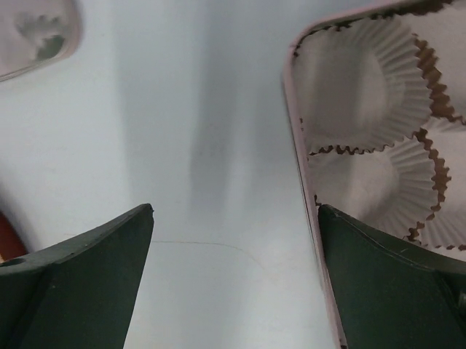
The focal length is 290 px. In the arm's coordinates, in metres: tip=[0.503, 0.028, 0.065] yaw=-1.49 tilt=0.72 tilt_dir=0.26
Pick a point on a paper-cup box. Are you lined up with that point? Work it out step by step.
Paper-cup box: at (294, 131)
Where the gripper would land if lowered vertically: (245, 188)
Gap right in the image ≈ 0.032 m
Gap up in the image ≈ 0.039 m
Image right, in the arm's axes = (cos(yaw), sin(yaw)) = (cos(-1.49), sin(-1.49)) = (0.081, -0.997)
Image up, in the arm's axes = (-sin(yaw), cos(yaw)) = (0.997, 0.081)
Move = gap right × image right + gap up × image up = 0.032 × (0.081, -0.997) + 0.039 × (0.997, 0.081) = (0.041, -0.029) m
New position = tip + move = (0.503, 0.028) + (0.041, -0.029) = (0.544, -0.001) m
Length of the move = √(0.041² + (-0.029)²) = 0.050 m
Lined up (within 0.02 m)? 0.050 ≥ 0.02, so no
